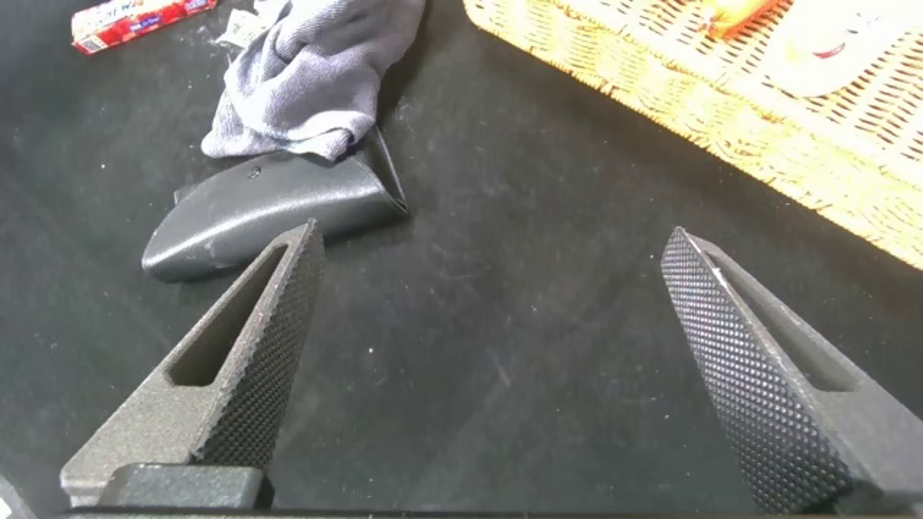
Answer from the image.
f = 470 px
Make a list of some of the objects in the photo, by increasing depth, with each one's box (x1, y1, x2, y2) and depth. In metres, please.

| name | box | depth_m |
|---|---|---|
| wicker basket | [464, 0, 923, 268] | 0.210 |
| gray cloth | [202, 0, 424, 160] | 0.294 |

